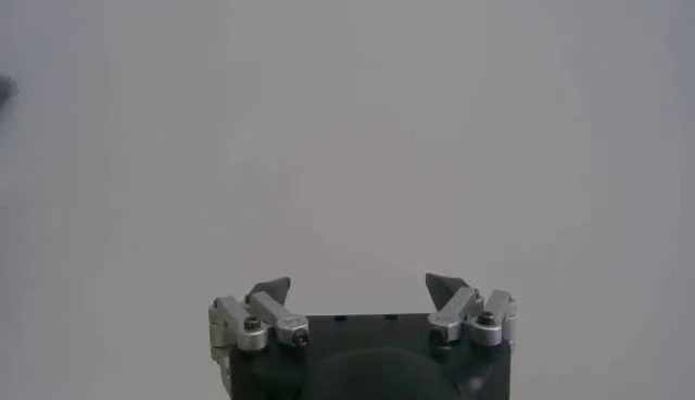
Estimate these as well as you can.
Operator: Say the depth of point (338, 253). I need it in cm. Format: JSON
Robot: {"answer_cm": 44.0}
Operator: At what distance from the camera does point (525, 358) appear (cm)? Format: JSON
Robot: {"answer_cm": 35.3}
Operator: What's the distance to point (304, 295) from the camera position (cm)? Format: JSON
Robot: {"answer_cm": 44.1}
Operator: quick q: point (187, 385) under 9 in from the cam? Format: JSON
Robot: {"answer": false}
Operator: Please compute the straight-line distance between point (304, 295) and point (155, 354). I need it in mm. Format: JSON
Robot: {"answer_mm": 237}
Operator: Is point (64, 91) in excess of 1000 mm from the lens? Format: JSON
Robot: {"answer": false}
